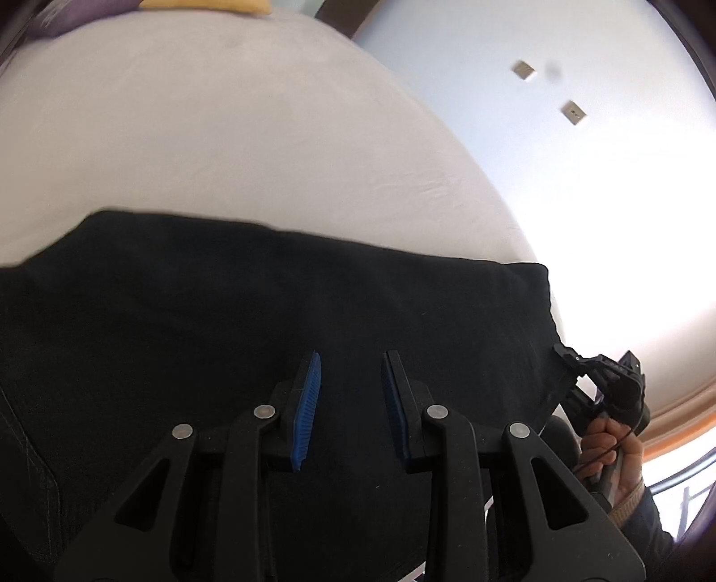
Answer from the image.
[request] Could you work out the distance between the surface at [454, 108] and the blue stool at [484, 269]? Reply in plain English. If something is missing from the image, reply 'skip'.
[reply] skip
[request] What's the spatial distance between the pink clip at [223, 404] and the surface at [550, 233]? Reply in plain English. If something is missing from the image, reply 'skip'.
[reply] skip
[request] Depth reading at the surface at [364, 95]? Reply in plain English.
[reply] Close to 37.5 centimeters.
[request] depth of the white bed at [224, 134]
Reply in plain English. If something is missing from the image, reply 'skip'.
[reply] 19.8 centimeters, roughly.
